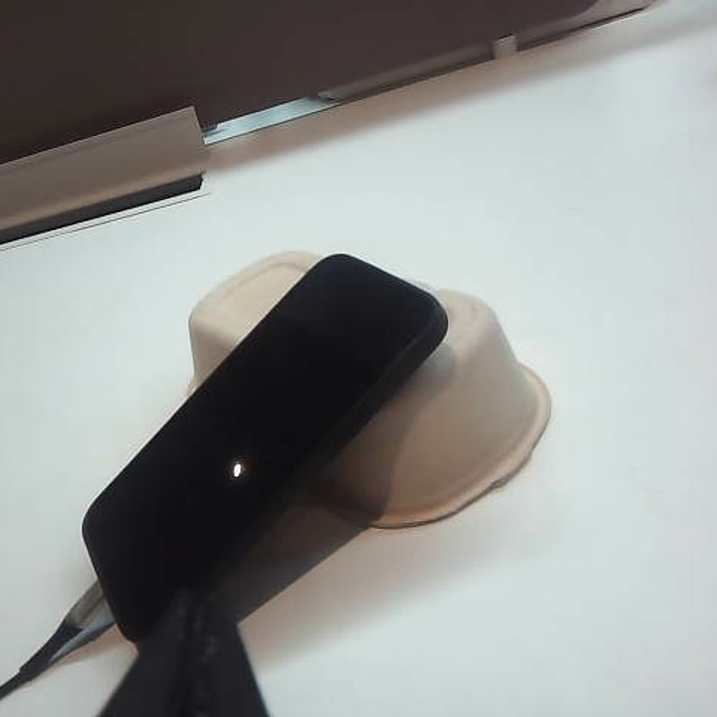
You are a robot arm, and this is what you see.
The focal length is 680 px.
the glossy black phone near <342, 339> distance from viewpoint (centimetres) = 25.9
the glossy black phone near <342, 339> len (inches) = 6.4
